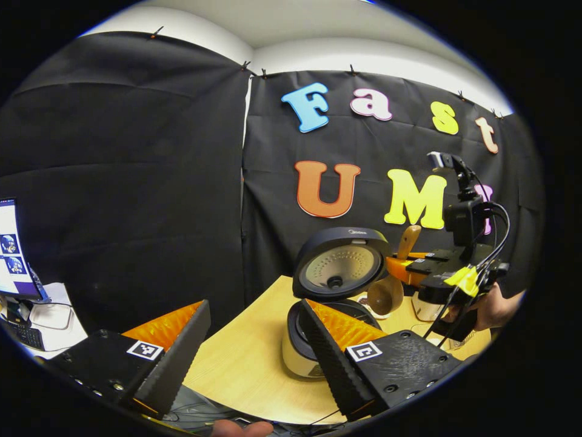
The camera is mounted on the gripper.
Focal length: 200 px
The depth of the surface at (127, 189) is 466 millimeters.
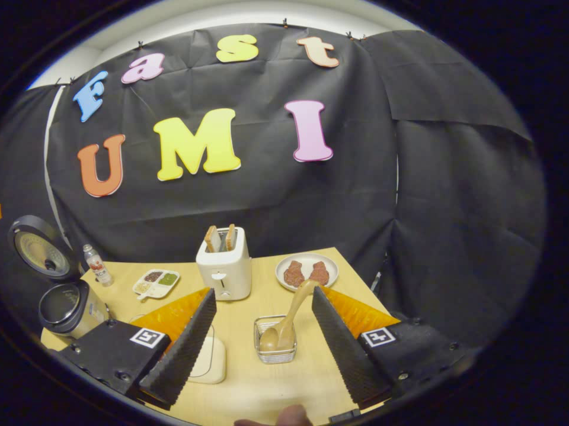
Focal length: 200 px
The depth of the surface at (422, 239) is 758 millimeters.
